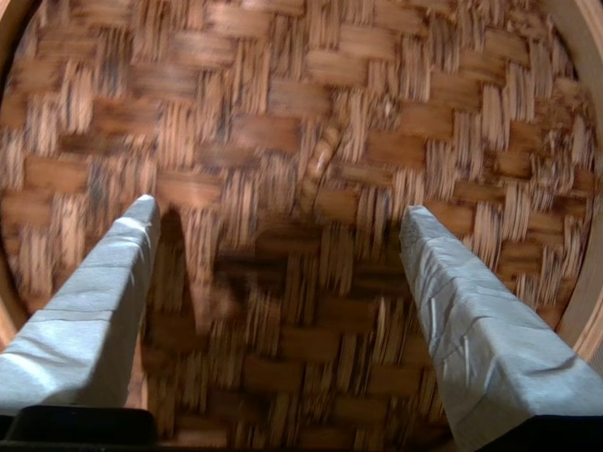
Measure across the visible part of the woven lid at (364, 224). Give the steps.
Physical size ≈ 24.6 cm
Edge pixels: (0, 224), (588, 224)
Size in the image = 588 − 0 = 588 px
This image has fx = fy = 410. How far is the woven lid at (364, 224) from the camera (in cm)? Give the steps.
Depth = focal length × physical size ÷ size in the image = 410 × 24.6 ÷ 588 = 17.2 cm
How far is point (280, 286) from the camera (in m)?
0.16
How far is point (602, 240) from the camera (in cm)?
17.2
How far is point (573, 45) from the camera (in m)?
0.17
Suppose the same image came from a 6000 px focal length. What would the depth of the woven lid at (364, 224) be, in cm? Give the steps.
Depth = focal length × physical size ÷ size in the image = 6000 × 24.6 ÷ 588 = 251.0 cm
